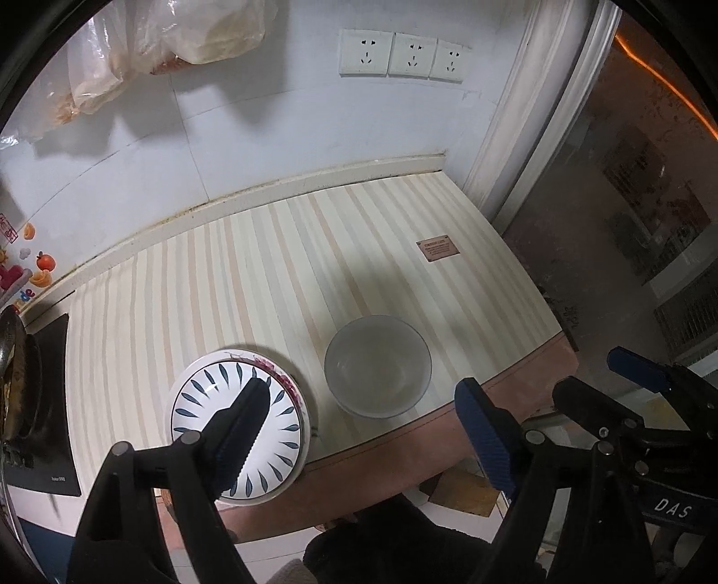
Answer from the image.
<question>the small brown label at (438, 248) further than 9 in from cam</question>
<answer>Yep</answer>
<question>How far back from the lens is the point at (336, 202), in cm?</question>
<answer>54.2 cm</answer>
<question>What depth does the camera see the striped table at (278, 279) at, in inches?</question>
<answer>17.5 in</answer>
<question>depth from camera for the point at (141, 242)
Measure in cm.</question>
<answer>43.0 cm</answer>
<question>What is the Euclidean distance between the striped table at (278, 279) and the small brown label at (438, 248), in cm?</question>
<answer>30.2 cm</answer>
